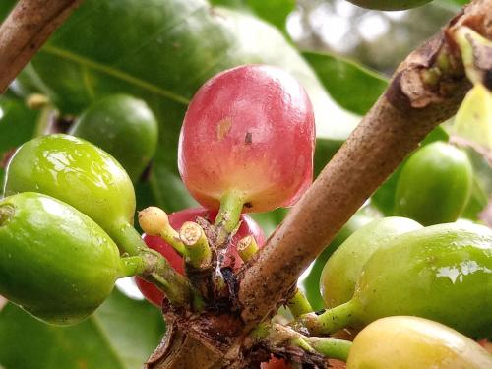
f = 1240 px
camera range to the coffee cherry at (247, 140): 120 mm
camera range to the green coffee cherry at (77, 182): 116 mm
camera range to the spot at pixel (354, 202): 105 mm
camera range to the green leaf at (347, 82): 175 mm
